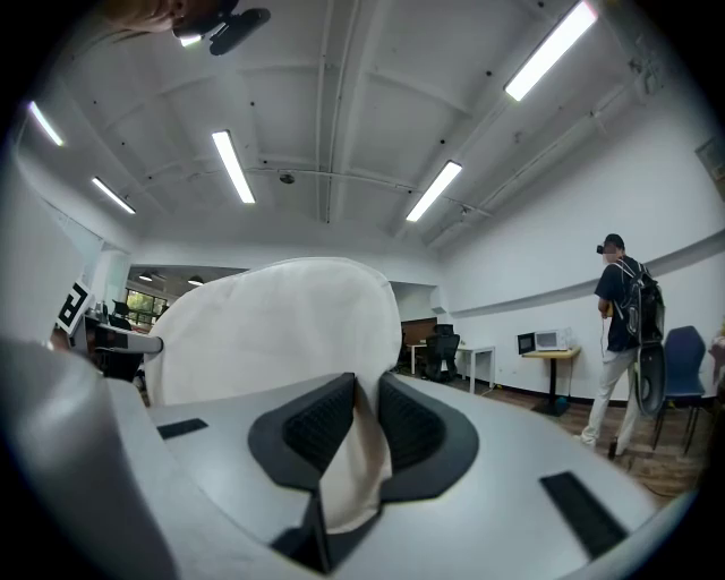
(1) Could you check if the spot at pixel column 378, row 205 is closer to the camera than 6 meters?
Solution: yes
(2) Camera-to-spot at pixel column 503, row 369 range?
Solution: about 2.23 meters
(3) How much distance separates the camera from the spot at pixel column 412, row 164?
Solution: about 2.22 meters
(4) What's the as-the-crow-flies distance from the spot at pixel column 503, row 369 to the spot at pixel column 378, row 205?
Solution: about 3.73 meters
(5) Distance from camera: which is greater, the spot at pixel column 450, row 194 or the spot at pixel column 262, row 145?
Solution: the spot at pixel column 450, row 194
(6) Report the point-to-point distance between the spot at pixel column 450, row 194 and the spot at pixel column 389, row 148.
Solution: about 1.30 meters
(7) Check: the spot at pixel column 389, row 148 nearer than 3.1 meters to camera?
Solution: yes
